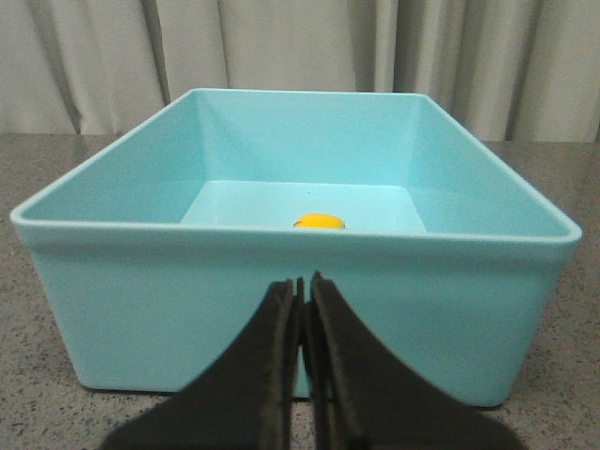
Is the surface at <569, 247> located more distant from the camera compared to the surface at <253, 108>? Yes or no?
No.

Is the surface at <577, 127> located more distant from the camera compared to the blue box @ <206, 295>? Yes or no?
Yes.

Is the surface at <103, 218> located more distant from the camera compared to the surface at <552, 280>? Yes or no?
Yes.

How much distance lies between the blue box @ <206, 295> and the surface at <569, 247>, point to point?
5.9 in.

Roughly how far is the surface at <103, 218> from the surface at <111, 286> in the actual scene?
3.2 in.

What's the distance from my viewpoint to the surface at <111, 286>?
7.9 in.

